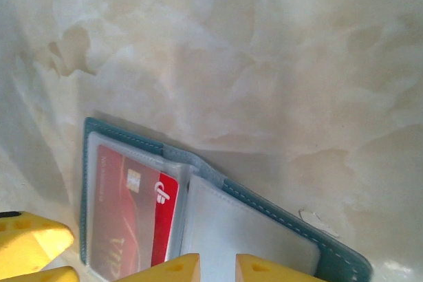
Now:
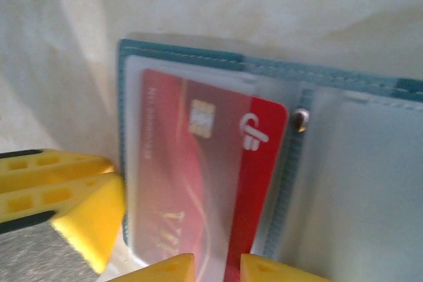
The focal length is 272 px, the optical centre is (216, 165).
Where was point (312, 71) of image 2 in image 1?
[200, 159]
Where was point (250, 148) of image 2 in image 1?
[160, 202]
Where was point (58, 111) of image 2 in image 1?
[39, 154]
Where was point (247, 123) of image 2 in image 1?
[158, 187]
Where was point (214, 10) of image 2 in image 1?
[148, 112]
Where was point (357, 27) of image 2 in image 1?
[221, 139]
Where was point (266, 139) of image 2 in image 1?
[168, 198]
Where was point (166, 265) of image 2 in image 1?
on the gripper
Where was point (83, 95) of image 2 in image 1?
[59, 147]
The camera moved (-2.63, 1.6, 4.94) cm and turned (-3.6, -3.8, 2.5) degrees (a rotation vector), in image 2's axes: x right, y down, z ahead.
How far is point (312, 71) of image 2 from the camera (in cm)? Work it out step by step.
Same point in image 1: (200, 159)
Lens distortion: small
With the camera's turn undone = (200, 159) rotated by (3.6, 3.8, -2.5) degrees = (217, 142)
Disparity in x = 217 − 312 = -95 px
Pixels from centre = 217 − 216 = 1 px
Depth = (focal length × move right − pixels from centre × move ahead) / disparity = (272 × (-2.63) − 1 × 4.94) / (-95) = (-715.36 − 4.94) / (-95) = -720.3 / (-95) = 7.6 cm
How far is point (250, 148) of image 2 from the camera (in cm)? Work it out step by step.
Same point in image 1: (160, 202)
Lens distortion: small
With the camera's turn undone = (160, 202) rotated by (3.6, 3.8, -2.5) degrees = (180, 186)
Disparity in x = 180 − 250 = -70 px
Pixels from centre = 180 − 216 = -36 px
Depth = (focal length × move right − pixels from centre × move ahead) / disparity = (272 × (-2.63) − (-36) × 4.94) / (-70) = (-715.36 − (-177.84)) / (-70) = -537.52 / (-70) = 7.7 cm
